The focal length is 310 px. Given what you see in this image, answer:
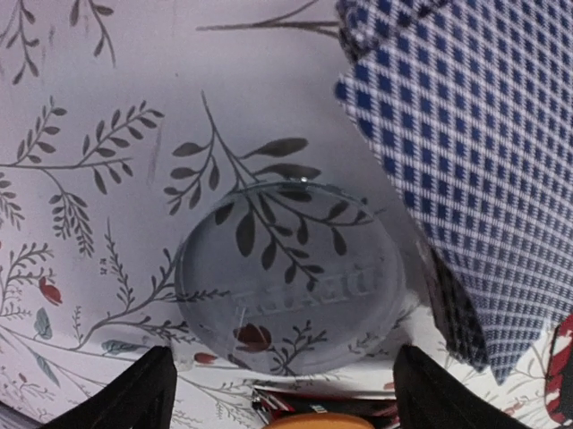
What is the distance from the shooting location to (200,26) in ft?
0.197

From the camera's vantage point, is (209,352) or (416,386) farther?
(209,352)

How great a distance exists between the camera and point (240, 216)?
7.6 cm

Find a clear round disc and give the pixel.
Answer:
(291, 277)

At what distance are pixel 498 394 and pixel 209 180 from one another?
15.9 centimetres

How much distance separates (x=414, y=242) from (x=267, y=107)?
0.052 m

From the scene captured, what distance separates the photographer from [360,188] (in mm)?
73

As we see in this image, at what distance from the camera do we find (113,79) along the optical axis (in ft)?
0.212

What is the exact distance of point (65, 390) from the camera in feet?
0.388

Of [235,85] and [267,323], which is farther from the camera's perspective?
[267,323]

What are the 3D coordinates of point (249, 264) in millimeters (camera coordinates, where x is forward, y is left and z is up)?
(81, 9, -15)

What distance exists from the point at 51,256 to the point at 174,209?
56mm

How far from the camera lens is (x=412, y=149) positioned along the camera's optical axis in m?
0.041

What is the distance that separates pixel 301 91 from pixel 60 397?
0.202 meters

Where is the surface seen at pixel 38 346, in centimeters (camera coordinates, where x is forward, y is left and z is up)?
(10.6, 12.1, -6.7)

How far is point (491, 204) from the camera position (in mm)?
43

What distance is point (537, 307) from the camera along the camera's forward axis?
0.051m

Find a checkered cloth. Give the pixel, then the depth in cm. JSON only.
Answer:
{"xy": [465, 134], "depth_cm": 3.9}
